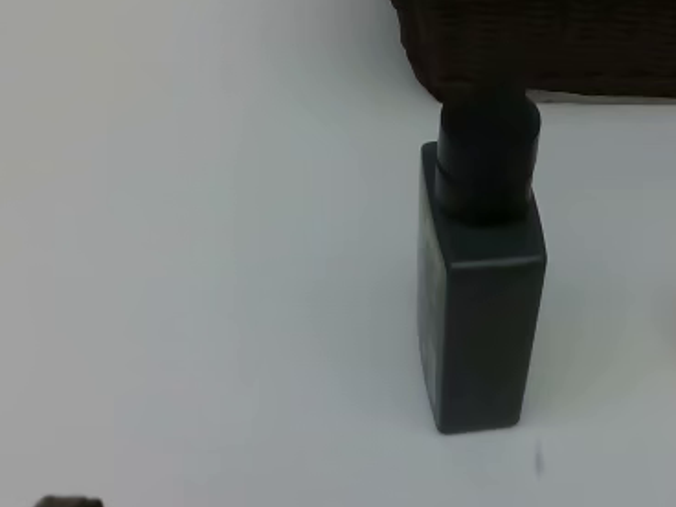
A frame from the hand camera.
Compute the depth of the spot at pixel (331, 41) in camera coordinates. I need it in mm.
598 millimeters

Quick sanity check: the dark green rectangular pump bottle @ (482, 276) more than 500 millimeters out from the camera?
No

camera to the spot at pixel (267, 368) distance pls
I need it in mm.
459 millimeters

Where along the depth axis is the spot at pixel (129, 186), counting from the camera in mm?
530 millimeters

What is the distance between the dark green rectangular pump bottle @ (482, 276) and the spot at pixel (122, 395), measured point to point in mm?
178 millimeters

